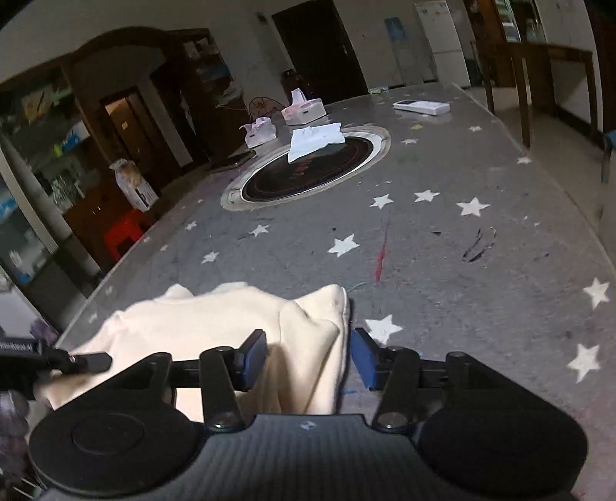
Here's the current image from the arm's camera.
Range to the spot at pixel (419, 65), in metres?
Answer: 3.410 metres, roughly.
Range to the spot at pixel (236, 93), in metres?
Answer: 3.639 metres, roughly.
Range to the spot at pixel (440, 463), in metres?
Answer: 0.039 metres, roughly.
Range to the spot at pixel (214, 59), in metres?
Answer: 3.253 metres, roughly.
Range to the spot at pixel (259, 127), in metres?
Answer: 0.719 metres, roughly.
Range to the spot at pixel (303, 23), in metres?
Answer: 3.427 metres, roughly.
